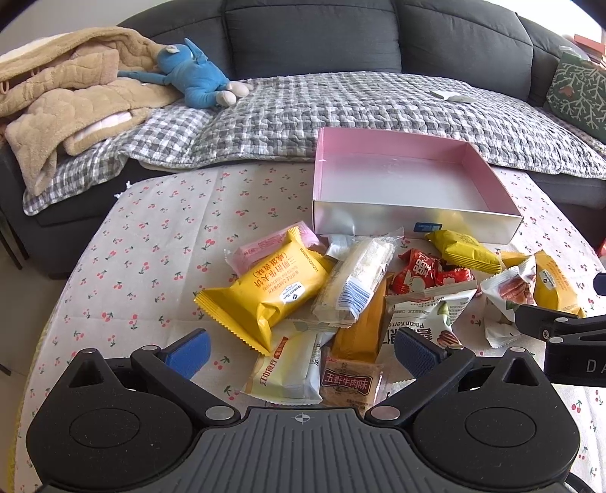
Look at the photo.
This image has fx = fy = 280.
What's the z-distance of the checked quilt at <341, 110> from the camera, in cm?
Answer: 45 cm
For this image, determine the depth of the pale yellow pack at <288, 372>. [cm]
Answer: 19 cm
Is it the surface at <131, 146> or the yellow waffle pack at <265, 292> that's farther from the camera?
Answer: The surface at <131, 146>
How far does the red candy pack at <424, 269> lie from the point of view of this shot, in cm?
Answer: 23 cm
